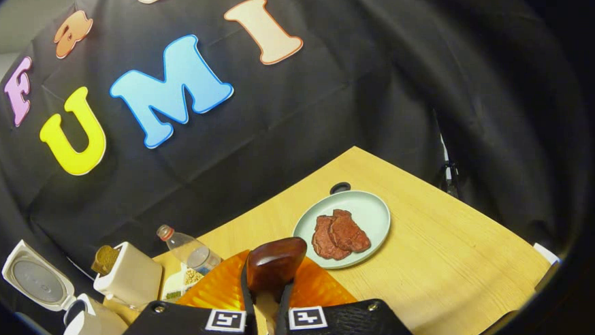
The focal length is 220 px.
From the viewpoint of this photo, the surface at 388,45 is 0.590 meters away.
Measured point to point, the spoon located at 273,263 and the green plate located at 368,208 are 0.371 meters apart.
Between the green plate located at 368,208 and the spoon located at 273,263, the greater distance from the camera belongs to the green plate.
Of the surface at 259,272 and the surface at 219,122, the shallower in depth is the surface at 259,272.
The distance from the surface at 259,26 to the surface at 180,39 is 0.266 meters.
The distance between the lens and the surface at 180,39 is 0.523 meters.
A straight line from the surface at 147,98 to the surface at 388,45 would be 0.830 meters long.
